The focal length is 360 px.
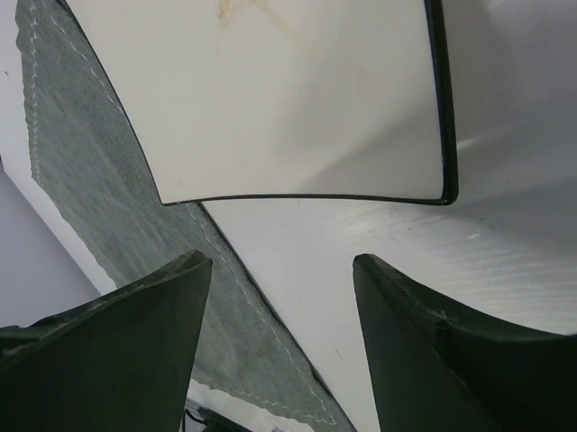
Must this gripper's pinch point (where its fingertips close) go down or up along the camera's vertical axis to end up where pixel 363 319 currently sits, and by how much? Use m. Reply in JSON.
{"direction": "down", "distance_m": 0.021}

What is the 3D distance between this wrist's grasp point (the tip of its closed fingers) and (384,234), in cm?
5.6

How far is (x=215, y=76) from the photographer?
188mm

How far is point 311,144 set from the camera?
17.2 cm

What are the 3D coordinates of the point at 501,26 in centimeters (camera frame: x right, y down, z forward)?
(6.3, -5.4, 10.2)

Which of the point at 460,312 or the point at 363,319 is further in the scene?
the point at 363,319

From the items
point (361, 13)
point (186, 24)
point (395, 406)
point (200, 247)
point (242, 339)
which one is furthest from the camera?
point (242, 339)

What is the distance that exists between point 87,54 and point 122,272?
0.386m

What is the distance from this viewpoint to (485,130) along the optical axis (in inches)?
4.68

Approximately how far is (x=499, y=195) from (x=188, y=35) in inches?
6.50

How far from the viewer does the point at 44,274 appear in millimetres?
865

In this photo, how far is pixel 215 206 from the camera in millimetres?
264

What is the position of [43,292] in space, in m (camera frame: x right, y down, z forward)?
(-0.593, 0.195, 0.857)

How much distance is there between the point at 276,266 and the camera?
254mm

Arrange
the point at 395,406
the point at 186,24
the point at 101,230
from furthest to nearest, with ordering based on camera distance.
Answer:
the point at 101,230 → the point at 186,24 → the point at 395,406

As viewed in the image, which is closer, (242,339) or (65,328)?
(65,328)

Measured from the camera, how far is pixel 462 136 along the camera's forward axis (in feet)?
0.409

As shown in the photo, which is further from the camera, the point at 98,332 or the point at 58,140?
the point at 58,140

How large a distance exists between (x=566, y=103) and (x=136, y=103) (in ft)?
0.800

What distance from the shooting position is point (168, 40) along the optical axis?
0.197m

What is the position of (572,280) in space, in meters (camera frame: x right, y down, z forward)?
(0.104, 0.024, 0.127)

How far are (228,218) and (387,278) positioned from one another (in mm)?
170

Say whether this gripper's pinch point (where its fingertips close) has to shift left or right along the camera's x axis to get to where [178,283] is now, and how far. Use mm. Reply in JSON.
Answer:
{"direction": "left", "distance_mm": 30}

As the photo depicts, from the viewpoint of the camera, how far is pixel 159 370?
9.2cm

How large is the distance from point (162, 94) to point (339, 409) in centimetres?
29.3

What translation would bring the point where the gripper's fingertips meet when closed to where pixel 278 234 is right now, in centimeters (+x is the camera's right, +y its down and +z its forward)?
(-0.3, -0.5, 8.2)
